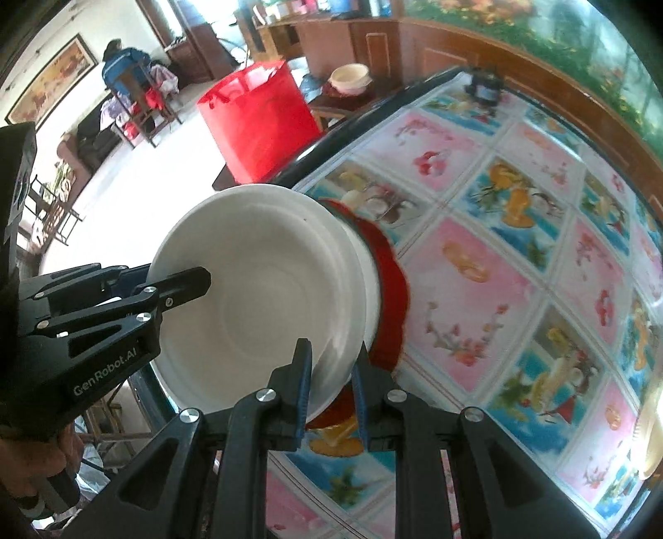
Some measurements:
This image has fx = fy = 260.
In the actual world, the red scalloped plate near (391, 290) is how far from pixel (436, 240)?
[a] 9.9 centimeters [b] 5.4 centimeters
[a]

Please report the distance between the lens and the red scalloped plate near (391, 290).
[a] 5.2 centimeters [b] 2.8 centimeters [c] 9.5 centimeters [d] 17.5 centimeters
[d]

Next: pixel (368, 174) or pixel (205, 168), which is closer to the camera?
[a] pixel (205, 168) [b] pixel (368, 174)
[b]

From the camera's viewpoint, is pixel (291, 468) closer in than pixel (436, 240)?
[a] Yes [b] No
[a]

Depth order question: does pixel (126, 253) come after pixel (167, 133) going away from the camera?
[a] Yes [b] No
[b]

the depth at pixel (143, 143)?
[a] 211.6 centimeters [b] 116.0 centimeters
[a]

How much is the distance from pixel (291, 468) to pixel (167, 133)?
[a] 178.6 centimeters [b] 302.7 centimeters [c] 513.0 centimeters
[b]

